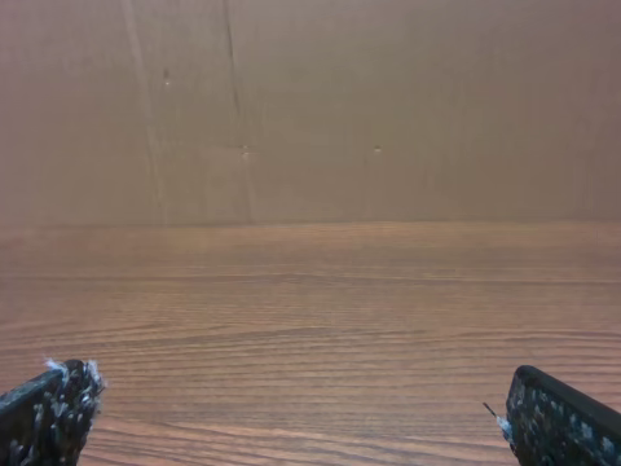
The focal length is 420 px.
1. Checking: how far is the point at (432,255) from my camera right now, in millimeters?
530 mm
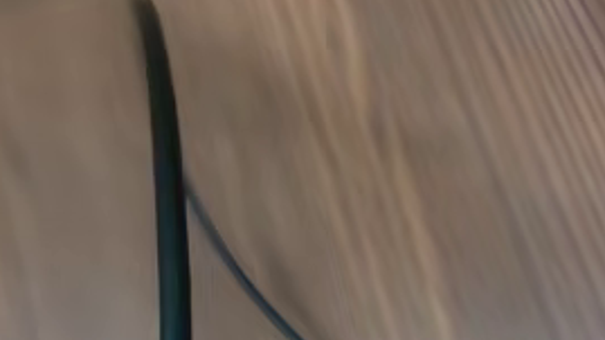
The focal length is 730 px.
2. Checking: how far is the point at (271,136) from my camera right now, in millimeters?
342 mm
